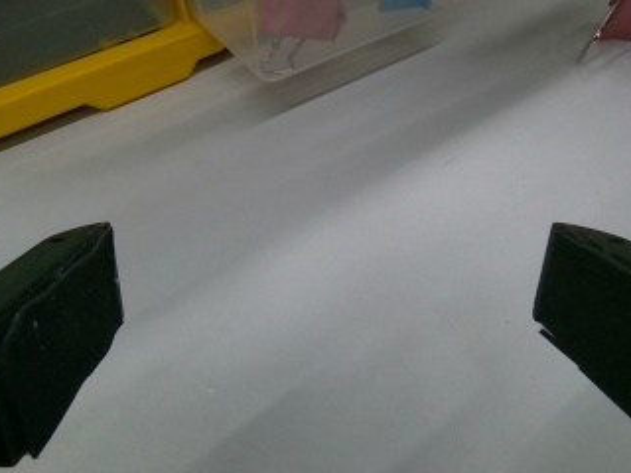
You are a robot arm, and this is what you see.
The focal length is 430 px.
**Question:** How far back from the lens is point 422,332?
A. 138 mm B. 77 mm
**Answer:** A. 138 mm

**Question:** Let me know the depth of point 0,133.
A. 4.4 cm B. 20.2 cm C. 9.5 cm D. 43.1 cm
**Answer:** B. 20.2 cm

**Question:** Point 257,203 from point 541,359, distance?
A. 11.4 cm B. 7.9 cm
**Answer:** A. 11.4 cm

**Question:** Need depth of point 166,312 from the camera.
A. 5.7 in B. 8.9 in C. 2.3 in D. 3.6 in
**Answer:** A. 5.7 in

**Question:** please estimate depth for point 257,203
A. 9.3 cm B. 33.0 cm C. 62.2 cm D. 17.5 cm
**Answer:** D. 17.5 cm

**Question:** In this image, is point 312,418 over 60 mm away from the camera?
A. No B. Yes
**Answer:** B. Yes

